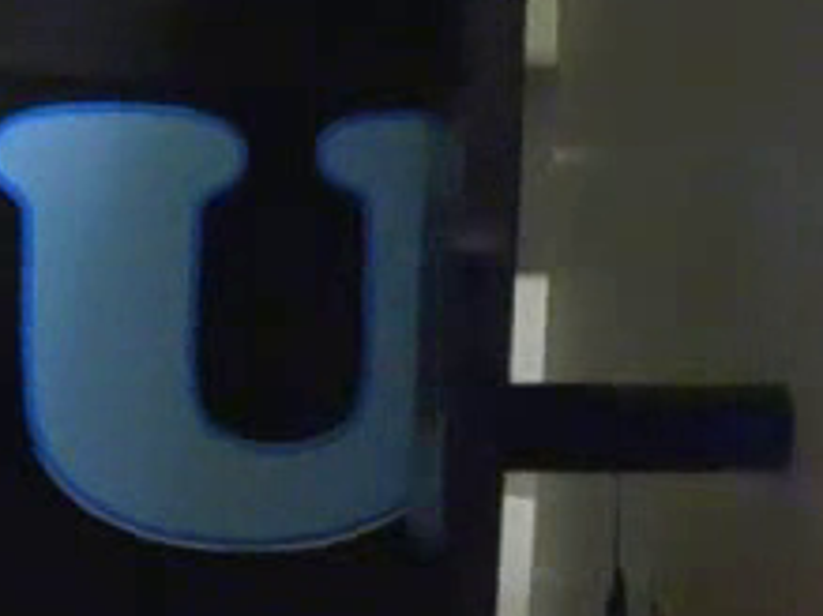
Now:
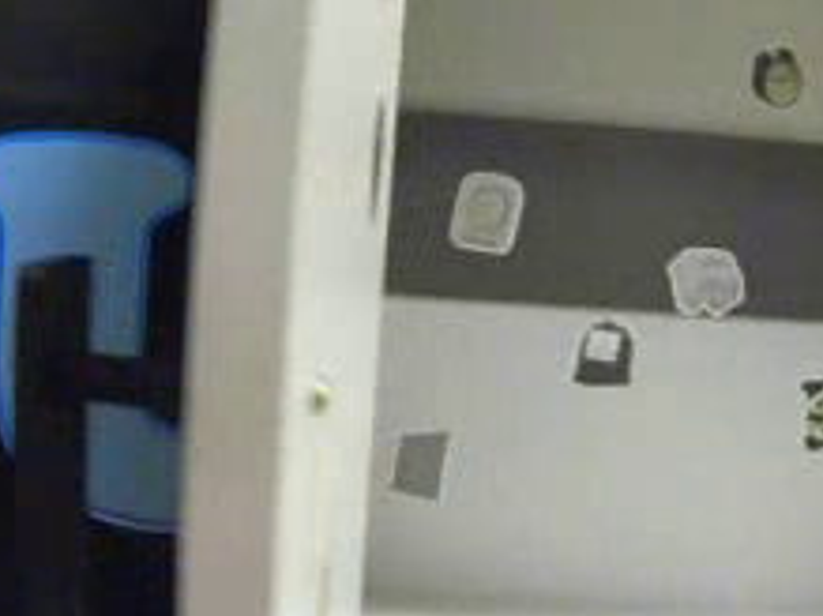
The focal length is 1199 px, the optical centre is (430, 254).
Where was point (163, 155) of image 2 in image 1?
[209, 124]
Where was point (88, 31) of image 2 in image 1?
out of view
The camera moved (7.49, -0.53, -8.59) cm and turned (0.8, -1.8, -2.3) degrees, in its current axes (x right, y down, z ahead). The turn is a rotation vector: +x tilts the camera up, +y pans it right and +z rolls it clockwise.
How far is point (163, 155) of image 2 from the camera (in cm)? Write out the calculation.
In image 1: (209, 124)
Lens distortion: too large to triangulate
Estimated depth ≈ 76.5 cm
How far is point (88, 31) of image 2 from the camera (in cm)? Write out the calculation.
In image 1: out of view, so can't triangulate
Estimated depth ≈ 76.1 cm
